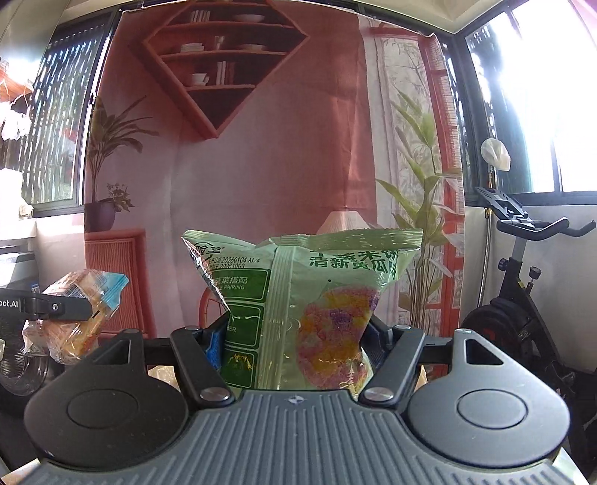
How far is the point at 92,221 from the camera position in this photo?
0.609 metres

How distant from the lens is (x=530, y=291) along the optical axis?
2.591 feet

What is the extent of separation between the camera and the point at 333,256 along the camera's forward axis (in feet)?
0.396

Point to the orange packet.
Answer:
(91, 332)

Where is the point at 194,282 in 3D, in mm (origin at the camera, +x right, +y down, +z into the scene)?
(-266, 95, 690)

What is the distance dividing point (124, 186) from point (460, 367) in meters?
0.777

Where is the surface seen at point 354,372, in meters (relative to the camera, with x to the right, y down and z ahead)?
(0.024, 0.052, 0.104)

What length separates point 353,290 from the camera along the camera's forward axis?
0.111 m

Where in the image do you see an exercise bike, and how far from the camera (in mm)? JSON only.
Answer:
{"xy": [512, 278], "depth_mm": 872}

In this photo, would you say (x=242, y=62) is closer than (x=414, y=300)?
Yes

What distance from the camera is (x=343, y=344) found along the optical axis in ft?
0.348

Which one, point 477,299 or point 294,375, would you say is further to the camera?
point 477,299

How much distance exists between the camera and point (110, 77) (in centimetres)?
58.6

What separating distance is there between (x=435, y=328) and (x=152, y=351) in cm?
99.4

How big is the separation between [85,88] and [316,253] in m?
1.649

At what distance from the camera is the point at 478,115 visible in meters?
1.323

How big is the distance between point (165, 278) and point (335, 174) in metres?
0.540

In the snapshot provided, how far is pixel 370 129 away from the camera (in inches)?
30.43

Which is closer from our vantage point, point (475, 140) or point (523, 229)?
point (523, 229)
